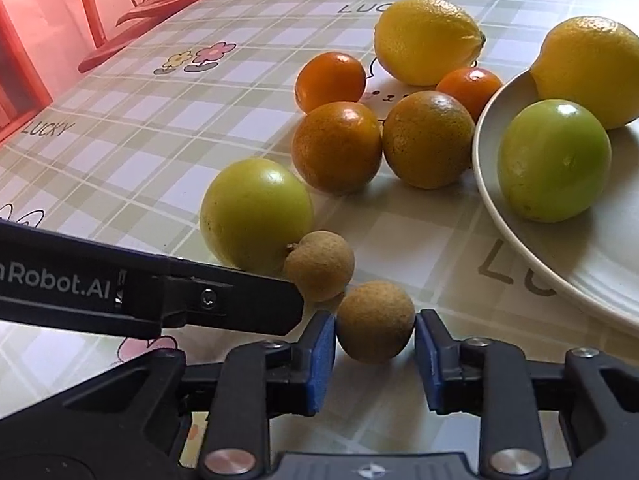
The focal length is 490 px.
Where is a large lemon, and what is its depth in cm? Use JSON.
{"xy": [427, 37], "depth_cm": 25.8}
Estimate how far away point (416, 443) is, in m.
0.139
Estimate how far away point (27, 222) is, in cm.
27.5
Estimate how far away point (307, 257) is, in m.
0.178
